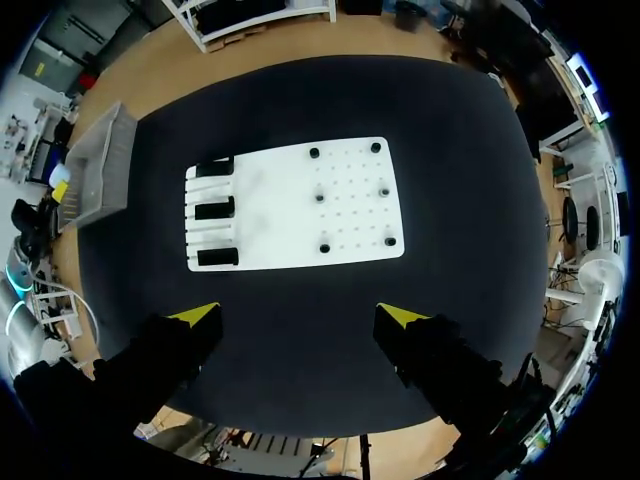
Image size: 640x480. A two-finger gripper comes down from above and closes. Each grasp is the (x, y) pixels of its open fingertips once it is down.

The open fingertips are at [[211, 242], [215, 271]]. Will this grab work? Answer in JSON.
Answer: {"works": true}

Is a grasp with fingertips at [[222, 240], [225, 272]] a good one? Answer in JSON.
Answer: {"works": true}

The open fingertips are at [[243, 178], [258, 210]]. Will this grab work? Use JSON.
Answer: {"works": false, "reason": "slips"}

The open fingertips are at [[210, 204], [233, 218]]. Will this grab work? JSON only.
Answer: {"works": false, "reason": "too_narrow"}

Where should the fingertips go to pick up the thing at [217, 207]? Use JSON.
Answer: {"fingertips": [[221, 195], [222, 227]]}

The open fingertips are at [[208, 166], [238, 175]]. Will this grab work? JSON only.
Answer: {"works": false, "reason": "finger_hits_object"}

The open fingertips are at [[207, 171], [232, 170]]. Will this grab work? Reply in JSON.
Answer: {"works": false, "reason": "too_narrow"}

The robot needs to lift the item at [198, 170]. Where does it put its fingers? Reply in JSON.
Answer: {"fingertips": [[218, 185], [219, 157]]}

